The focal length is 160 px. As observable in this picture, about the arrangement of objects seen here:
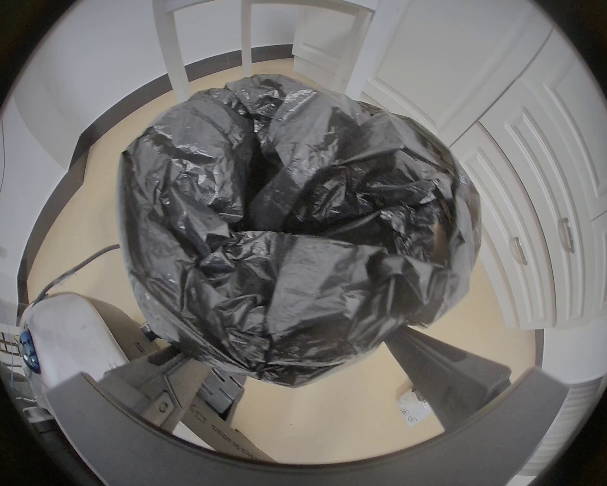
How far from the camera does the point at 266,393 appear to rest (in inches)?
9.39

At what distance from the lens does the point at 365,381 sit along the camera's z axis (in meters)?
0.268

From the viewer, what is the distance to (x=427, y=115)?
13.21 inches

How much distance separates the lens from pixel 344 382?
0.863 ft

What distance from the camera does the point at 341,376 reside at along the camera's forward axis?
0.267m
